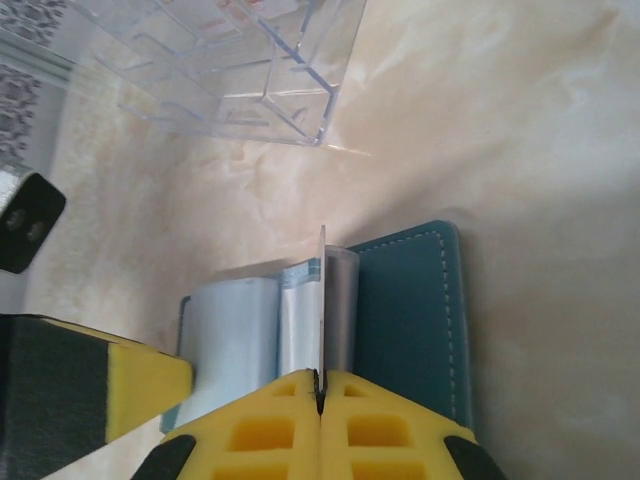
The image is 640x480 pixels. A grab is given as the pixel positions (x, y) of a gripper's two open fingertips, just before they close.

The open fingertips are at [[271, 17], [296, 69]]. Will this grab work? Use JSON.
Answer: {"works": false, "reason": "too_narrow"}

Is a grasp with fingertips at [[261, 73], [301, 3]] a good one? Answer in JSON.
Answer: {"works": true}

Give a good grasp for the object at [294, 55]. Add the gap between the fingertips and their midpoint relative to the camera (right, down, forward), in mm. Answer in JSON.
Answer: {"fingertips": [[269, 65], [297, 17]], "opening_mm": 25, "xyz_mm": [-18, -98, 190]}

